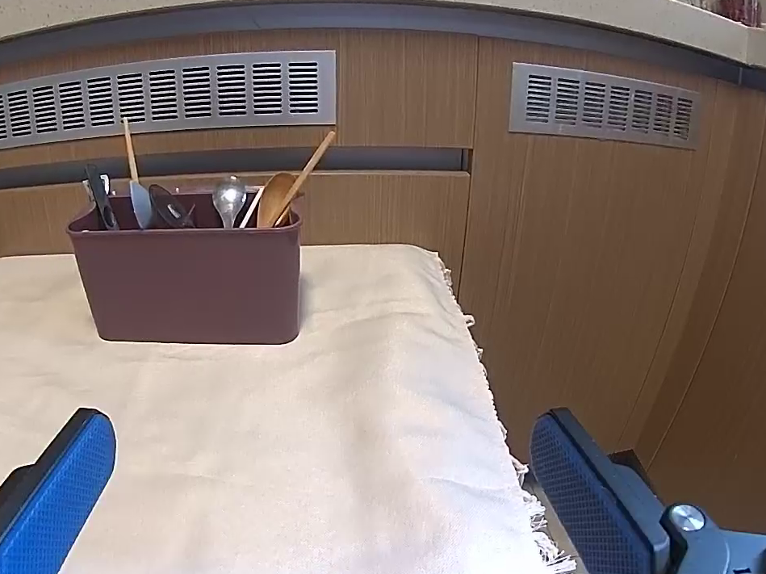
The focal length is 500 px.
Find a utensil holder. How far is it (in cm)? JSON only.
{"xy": [206, 284], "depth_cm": 37.0}
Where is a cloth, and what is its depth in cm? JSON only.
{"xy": [305, 558], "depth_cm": 22.3}
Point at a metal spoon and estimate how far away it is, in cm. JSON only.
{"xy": [228, 194], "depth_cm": 41.3}
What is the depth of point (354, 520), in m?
0.244
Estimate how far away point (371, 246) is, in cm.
54.8
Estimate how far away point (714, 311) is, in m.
0.562
